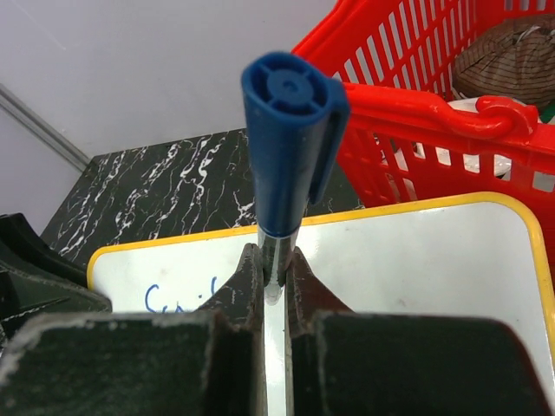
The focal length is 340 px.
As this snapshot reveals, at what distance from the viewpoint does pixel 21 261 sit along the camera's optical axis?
27.6cm

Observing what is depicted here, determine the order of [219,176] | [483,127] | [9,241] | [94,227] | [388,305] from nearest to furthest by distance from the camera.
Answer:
[483,127], [388,305], [9,241], [219,176], [94,227]

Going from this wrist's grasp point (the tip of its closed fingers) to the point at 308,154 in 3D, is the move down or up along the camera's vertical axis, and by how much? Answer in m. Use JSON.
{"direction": "up", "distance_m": 0.028}

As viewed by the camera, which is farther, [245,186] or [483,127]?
[245,186]

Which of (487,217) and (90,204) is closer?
(487,217)

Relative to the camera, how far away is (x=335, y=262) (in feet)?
0.72

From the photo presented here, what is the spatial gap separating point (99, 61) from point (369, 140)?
0.56 meters

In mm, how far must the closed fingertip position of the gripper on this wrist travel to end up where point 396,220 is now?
94

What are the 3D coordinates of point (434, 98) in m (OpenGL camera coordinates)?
(0.070, 0.052, -0.153)

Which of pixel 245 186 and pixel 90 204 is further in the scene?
pixel 90 204

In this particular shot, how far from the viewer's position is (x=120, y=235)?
1.967ft

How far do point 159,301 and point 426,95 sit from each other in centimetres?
24.3

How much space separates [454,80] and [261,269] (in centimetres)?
33.3

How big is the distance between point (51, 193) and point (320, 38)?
764 millimetres

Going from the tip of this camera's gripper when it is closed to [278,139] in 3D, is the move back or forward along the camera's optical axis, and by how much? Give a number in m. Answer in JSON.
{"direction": "back", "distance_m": 0.100}

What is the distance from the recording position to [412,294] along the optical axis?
7.82 inches

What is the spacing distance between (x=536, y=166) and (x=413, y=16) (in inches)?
9.30

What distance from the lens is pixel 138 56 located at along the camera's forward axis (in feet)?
1.82

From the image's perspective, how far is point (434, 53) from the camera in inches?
13.26

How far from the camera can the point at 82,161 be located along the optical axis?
823 millimetres

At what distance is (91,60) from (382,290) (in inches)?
24.57

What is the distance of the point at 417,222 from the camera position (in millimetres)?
203

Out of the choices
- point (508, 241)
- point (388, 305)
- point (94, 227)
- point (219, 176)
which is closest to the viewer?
point (508, 241)

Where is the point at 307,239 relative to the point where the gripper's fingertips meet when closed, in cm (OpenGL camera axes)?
(1.9, 0.1, -8.0)

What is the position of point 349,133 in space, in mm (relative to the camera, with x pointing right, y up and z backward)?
(47, 54, -233)

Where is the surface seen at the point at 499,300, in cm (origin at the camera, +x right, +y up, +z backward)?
(11.6, -4.7, -17.9)

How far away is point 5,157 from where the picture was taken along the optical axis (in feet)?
2.26
